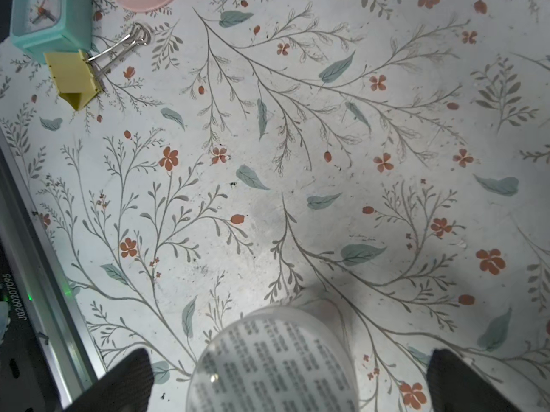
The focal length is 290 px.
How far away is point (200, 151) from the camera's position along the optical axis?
24.9 centimetres

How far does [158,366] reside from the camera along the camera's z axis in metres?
0.222

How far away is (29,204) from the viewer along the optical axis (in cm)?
28.2

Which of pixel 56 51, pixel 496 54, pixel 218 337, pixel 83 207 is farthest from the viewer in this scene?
pixel 56 51

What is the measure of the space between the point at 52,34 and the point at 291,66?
228 millimetres

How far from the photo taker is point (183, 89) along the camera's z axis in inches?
10.45

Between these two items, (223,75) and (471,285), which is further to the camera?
(223,75)

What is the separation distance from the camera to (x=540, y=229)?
175 mm

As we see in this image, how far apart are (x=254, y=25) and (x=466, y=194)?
22.2 cm

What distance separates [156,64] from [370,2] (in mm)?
199

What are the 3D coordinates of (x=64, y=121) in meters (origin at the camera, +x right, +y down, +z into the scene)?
(-0.202, -0.077, 0.291)

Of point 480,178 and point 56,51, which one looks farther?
point 56,51

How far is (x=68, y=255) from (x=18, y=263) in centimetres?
5.0

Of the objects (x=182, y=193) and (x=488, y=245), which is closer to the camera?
(x=488, y=245)

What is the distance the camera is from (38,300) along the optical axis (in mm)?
258

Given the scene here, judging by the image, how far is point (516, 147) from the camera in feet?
0.617

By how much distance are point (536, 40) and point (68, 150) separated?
402 mm

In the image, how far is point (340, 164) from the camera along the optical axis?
0.713ft

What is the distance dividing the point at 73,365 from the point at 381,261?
0.826 ft

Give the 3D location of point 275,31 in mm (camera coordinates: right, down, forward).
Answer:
(1, -145, 254)

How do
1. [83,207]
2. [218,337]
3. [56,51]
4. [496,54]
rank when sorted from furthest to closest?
[56,51]
[83,207]
[496,54]
[218,337]

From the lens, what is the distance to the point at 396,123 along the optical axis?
212mm

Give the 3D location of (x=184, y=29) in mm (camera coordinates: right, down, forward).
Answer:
(-84, -157, 278)
